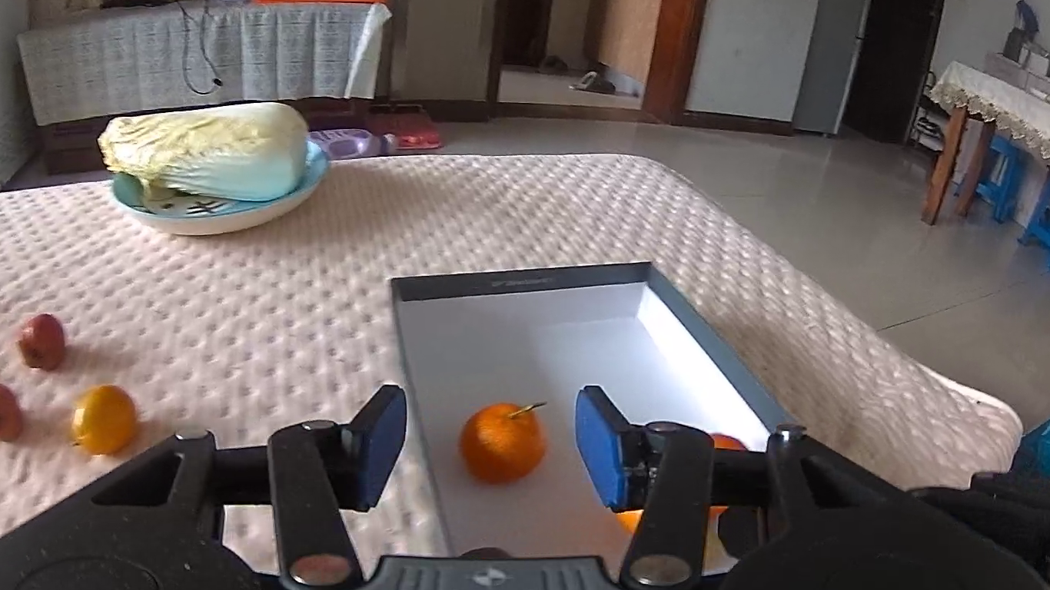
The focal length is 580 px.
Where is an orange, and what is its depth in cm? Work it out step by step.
Pixel: (503, 436)
Endpoints: (460, 446), (545, 439)
Size in the image = √((545 − 460)² + (446 − 439)²) = 85 px
Real size ≈ 3.8 cm
Distance from the camera = focal length × real size / size in the image = 580 × 3.8 / 85 = 25.9 cm
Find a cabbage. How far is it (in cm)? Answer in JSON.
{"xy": [247, 149], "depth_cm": 42.9}
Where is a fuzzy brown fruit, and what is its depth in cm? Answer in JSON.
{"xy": [42, 339], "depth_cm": 26.1}
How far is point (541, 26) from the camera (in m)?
3.410
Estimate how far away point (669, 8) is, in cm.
250.6
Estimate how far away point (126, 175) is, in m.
0.441
